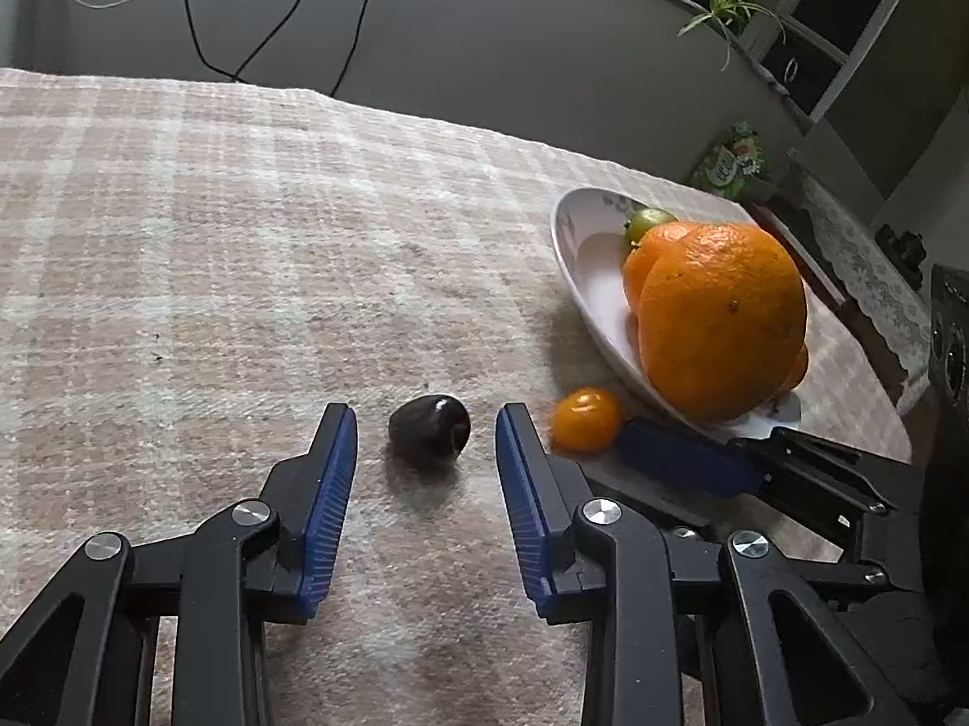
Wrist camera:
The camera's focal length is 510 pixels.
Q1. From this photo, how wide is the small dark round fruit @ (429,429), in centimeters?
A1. 2.5 cm

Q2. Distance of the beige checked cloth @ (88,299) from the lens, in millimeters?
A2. 138 mm

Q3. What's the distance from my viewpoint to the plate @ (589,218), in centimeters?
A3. 26.6 cm

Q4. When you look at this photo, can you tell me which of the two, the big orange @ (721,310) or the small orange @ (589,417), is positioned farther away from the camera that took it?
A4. The small orange

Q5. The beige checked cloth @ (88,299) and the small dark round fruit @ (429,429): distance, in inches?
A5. 4.6 in

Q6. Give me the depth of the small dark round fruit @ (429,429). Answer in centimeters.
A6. 14.3 cm

